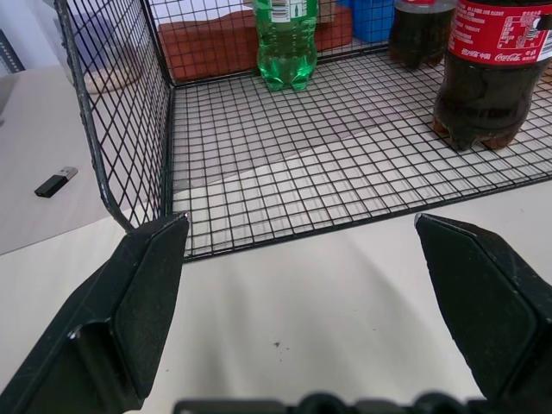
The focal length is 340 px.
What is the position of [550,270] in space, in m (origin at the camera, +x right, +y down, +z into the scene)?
(0.141, 0.032, 0.173)

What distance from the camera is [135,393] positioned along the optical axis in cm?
6.9

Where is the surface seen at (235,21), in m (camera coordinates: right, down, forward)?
(-0.046, -0.208, 0.377)

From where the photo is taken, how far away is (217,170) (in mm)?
274

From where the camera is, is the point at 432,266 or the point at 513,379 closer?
the point at 513,379

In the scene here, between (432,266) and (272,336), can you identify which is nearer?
(432,266)

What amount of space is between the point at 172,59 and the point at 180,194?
0.207 meters

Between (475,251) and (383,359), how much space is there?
0.319 feet

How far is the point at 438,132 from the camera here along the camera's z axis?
0.883 ft

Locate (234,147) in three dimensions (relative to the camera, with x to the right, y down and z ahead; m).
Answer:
(-0.036, -0.053, 0.296)

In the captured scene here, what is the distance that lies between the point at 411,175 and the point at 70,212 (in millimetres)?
259

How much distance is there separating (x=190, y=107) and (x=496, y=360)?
1.166 feet

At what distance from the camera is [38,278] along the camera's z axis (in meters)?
0.220

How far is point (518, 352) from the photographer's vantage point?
6.3cm

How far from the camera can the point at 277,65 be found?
337mm

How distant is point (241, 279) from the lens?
0.195 m

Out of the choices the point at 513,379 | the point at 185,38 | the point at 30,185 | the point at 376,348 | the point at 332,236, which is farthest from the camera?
the point at 185,38

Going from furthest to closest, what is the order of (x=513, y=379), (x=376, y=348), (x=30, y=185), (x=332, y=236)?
(x=30, y=185) → (x=332, y=236) → (x=376, y=348) → (x=513, y=379)

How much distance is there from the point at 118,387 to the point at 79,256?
19.3 cm

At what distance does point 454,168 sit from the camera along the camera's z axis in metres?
0.242

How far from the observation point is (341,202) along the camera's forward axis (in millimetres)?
230

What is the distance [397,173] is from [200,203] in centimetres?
14.3

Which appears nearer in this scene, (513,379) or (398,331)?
(513,379)
